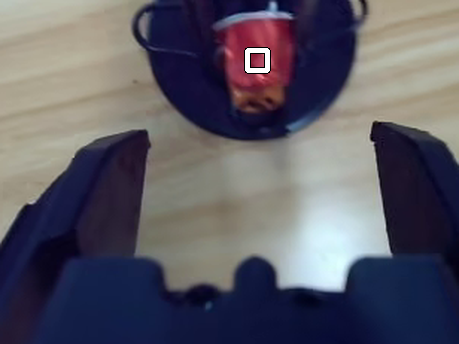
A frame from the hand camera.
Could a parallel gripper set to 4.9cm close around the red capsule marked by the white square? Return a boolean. true
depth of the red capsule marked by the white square 18.1cm
